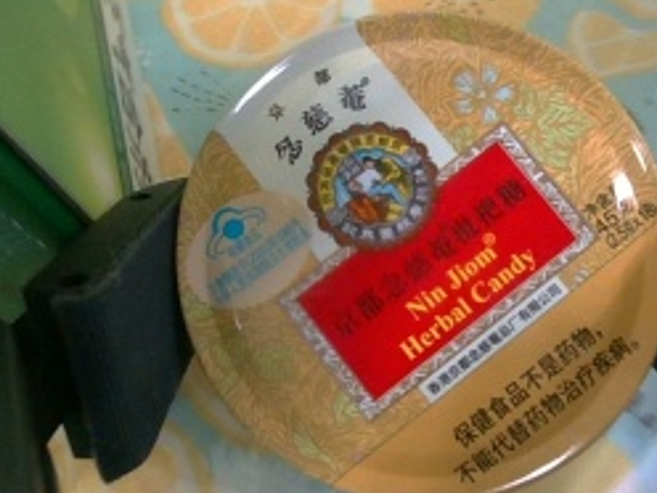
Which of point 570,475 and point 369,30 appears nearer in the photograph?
point 369,30

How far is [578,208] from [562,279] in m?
0.011

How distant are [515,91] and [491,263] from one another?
2.6cm

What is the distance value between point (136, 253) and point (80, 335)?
0.013 m

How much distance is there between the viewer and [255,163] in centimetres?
8.8

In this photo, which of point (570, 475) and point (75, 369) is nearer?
point (75, 369)

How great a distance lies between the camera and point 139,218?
0.087 meters

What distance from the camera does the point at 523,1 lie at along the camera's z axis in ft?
0.514

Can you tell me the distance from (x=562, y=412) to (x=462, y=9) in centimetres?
12.2

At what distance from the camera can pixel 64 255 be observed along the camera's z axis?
0.079 meters

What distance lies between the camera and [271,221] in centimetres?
8.6

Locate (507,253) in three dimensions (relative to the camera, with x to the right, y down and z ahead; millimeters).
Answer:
(26, 1, 82)

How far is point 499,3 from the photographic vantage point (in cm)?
15.8

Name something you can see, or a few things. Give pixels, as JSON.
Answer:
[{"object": "green box", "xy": [9, 86]}]

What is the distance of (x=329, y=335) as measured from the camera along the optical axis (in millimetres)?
83

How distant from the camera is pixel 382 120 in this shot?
86 mm

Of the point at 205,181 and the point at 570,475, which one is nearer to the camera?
the point at 205,181

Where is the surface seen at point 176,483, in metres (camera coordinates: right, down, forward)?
(-0.031, 0.048, 0.118)
